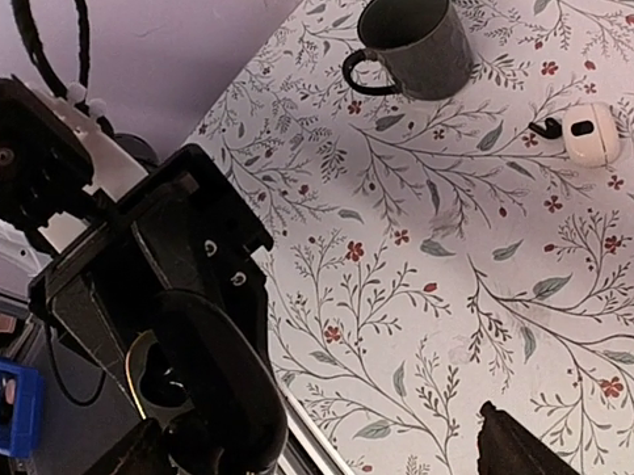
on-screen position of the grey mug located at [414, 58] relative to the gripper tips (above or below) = above
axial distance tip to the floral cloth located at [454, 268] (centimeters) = 23.1
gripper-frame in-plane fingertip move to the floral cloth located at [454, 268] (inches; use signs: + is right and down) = [4.3, 3.9]
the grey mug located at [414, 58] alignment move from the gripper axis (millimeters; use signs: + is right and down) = [81, -53]
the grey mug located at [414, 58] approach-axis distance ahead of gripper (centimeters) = 31.6
